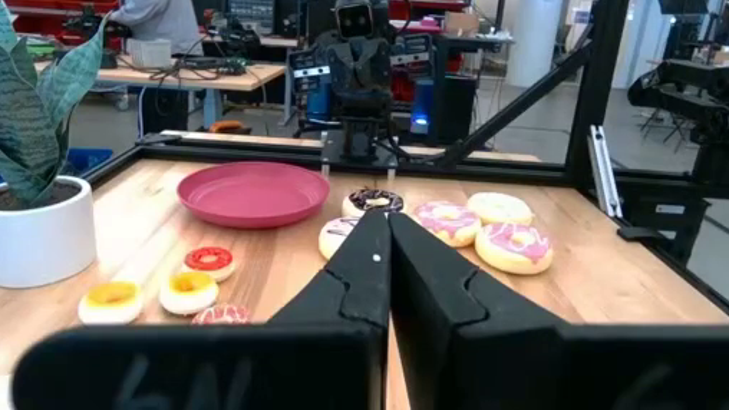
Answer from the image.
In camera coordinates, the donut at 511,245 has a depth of 0.494 m.
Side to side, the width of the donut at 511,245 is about 0.077 m.
